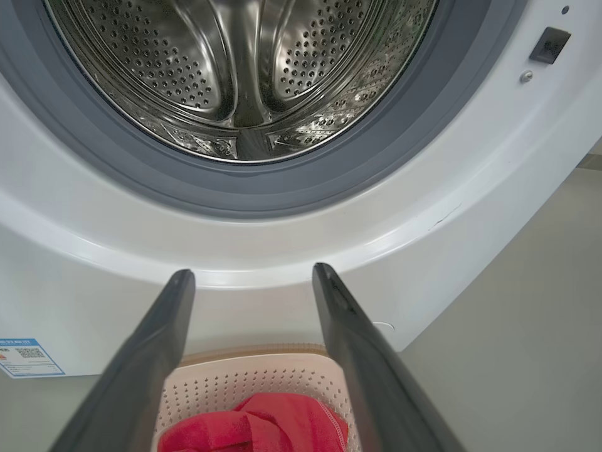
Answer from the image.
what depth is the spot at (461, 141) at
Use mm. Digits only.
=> 252
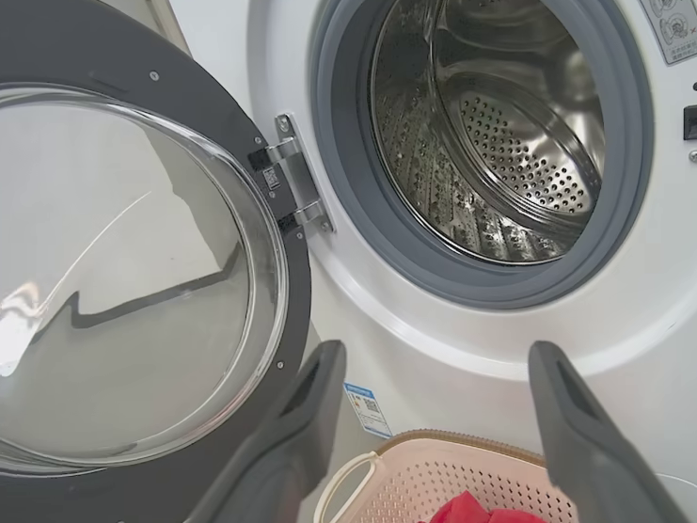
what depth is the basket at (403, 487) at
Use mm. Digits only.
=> 520
